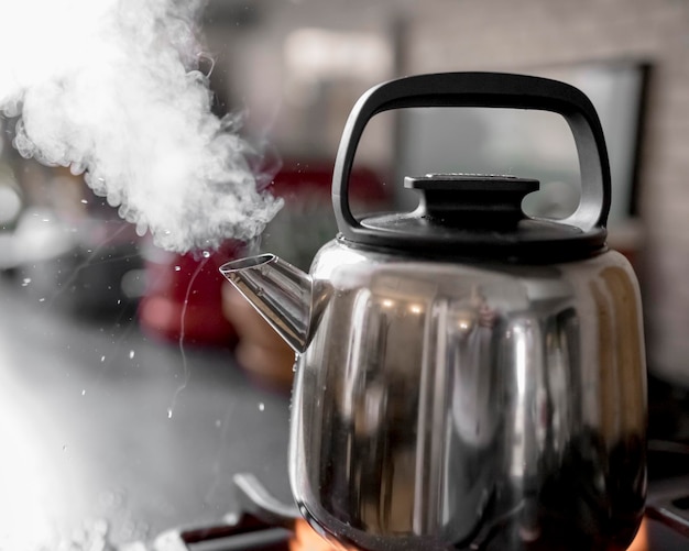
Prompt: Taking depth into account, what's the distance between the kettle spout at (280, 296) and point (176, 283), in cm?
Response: 22 centimeters

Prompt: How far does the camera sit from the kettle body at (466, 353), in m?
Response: 0.45 meters

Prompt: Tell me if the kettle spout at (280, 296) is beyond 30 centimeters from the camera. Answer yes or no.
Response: yes

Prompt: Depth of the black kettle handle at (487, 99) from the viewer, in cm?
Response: 51 centimeters

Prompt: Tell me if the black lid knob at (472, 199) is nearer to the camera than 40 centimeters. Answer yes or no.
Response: no

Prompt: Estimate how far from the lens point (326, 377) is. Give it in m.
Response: 0.48 meters

